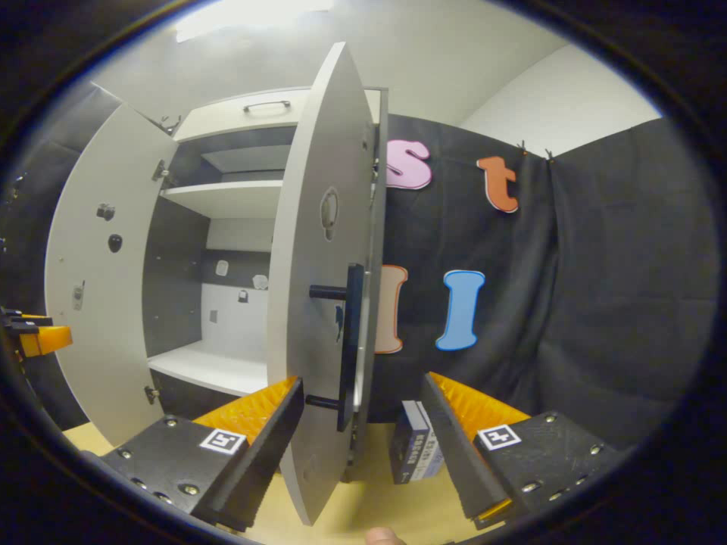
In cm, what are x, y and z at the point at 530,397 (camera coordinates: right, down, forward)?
(70.3, 58.6, 70.4)

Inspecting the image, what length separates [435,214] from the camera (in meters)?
0.752

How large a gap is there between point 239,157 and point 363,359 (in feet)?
2.099

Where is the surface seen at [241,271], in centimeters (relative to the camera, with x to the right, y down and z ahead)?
(-36.4, -0.6, 66.3)

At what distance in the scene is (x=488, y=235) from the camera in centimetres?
74.8

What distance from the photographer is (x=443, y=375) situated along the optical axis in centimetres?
77.5

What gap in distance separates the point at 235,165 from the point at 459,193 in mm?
730

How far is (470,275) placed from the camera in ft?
2.471

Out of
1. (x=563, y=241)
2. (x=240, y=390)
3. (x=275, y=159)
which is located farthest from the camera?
(x=563, y=241)

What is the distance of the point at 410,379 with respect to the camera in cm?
77.4

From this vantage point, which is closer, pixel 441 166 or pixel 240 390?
pixel 240 390

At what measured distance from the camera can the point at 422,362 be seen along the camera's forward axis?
774 millimetres

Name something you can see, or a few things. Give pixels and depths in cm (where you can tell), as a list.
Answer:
- table (366,506)
- box (413,453): 41.7 cm

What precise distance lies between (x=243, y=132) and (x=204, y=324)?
64.3 centimetres

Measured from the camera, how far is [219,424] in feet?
0.249

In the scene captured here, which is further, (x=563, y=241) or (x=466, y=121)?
(x=466, y=121)

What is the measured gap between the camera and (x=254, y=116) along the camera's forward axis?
1.286 ft

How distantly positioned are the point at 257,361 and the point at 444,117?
85.67 inches
